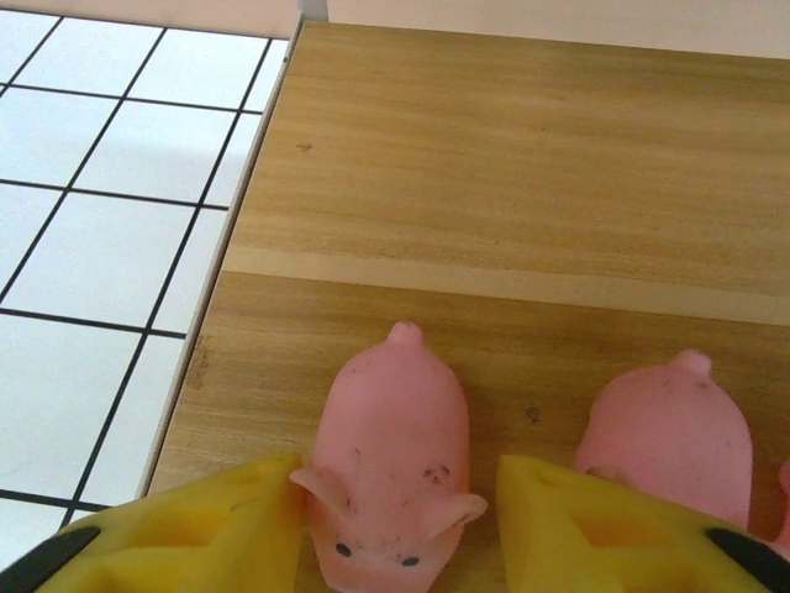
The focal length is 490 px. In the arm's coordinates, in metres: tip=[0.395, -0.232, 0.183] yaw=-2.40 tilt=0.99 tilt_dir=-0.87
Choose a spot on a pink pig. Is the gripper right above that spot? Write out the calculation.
Pink pig: pixel (393, 458)
Where the gripper would land: (399, 477)
Error right in the image ≈ -0.001 m
Error up in the image ≈ 0.001 m
Image right, in the arm's axes = (cos(yaw), sin(yaw)) = (cos(-2.40), sin(-2.40)) = (-0.737, -0.675)
Image up, in the arm's axes = (-sin(yaw), cos(yaw)) = (0.675, -0.737)
Move = error right × image right + error up × image up = -0.001 × (-0.737, -0.675) + 0.001 × (0.675, -0.737) = (0.001, 0.000) m
Goal = tip + move = (0.395, -0.232) + (0.001, 0.000) = (0.396, -0.232) m
Distance to move = √(0.001² + 0.000²) = 0.001 m
Lined up (within 0.02 m)? 0.001 < 0.02, so yes
